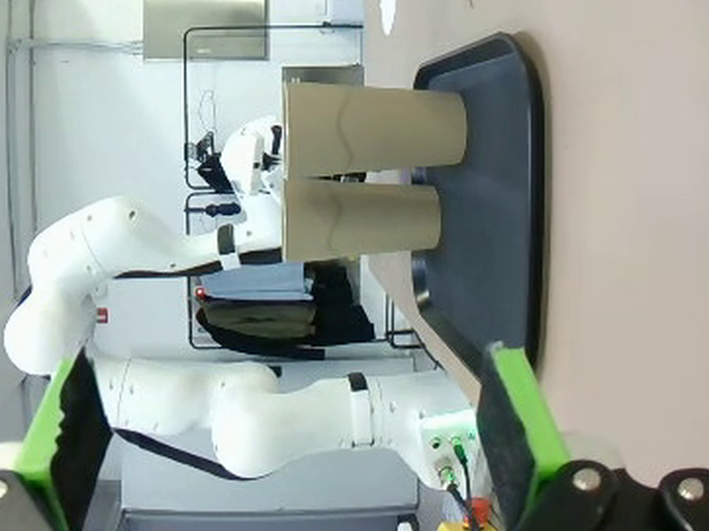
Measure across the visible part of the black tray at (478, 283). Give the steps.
Real size ≈ 26.1 cm
Edges: (477, 44), (477, 371)
Size in pixels = 371 - 44 = 327 px
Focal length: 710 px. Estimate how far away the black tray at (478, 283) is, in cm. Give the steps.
Distance = focal length * real size / size in pixels = 710 * 26.1 / 327 = 56.7 cm
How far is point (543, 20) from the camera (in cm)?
43.1
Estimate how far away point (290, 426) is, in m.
0.928
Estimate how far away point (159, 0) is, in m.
4.227
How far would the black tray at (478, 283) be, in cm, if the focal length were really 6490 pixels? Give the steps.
Distance = focal length * real size / size in pixels = 6490 * 26.1 / 327 = 518.0 cm
